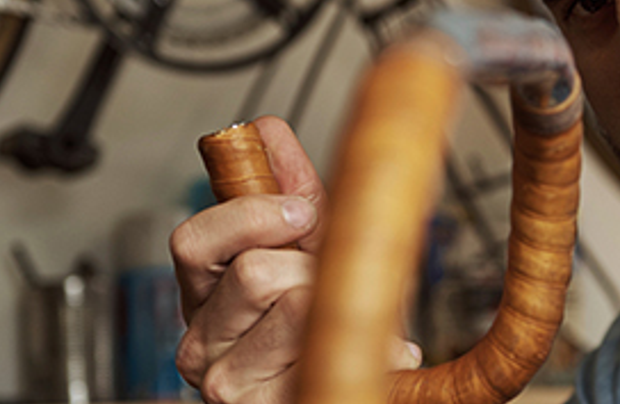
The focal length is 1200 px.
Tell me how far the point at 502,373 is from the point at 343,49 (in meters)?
1.28

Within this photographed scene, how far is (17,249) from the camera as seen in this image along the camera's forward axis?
1.49 metres

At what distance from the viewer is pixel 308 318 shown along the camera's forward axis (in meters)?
0.28

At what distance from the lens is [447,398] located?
551 millimetres

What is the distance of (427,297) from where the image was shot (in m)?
1.57

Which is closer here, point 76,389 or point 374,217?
point 374,217

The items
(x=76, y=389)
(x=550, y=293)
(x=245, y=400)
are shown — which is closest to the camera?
(x=550, y=293)

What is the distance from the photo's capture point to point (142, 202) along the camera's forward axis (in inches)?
63.9

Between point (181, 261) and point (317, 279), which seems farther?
point (181, 261)

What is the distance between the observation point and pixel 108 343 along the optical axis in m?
1.42

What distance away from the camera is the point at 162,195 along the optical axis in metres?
1.63

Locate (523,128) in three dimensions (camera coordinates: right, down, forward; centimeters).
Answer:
(9, -3, 53)

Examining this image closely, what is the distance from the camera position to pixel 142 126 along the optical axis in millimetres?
1645

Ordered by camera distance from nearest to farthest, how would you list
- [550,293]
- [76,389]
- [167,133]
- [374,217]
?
[374,217] → [550,293] → [76,389] → [167,133]

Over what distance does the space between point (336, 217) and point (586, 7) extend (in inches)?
24.7

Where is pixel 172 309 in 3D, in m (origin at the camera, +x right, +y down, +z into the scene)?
(-0.16, 0.13, 1.43)

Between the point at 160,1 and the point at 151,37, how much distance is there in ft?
0.15

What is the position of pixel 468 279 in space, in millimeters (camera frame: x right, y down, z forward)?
(210, 103, 1581)

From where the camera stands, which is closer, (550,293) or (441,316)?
(550,293)

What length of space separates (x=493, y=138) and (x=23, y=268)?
2.50 feet

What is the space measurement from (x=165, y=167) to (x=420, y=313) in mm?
397

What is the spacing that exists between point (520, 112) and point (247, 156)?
172mm

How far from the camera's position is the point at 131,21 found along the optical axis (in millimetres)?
1454
